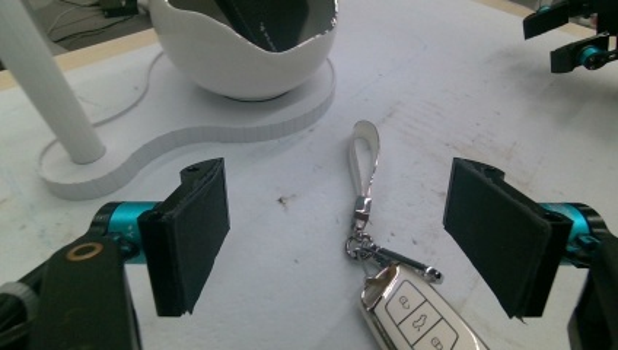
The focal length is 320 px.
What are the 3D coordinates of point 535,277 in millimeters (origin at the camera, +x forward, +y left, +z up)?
(69, -50, -23)

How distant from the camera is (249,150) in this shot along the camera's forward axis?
237mm

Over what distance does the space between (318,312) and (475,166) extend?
0.362 ft

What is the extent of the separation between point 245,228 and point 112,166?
0.311 ft

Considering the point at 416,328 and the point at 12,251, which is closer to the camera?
the point at 416,328

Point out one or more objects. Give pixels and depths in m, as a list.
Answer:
- white bowl (251,61): 0.201 m
- post (51,95): 0.170 m
- white strap (365,159): 0.239 m
- silver car key fob (419,315): 0.150 m

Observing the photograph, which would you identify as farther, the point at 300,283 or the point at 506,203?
the point at 300,283

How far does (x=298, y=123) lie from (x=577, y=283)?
20.8cm

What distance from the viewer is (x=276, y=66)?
0.208 m

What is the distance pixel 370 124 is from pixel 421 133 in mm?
53

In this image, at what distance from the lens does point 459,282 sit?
180 mm

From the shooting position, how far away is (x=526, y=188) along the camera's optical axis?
9.20 inches

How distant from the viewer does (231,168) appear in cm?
22.4

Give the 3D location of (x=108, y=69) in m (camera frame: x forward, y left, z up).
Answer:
(0.296, 0.189, 0.100)

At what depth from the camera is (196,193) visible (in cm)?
8.1

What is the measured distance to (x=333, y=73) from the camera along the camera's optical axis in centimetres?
29.5

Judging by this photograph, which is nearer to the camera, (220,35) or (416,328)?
(416,328)

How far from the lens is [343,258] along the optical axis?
18.4 centimetres
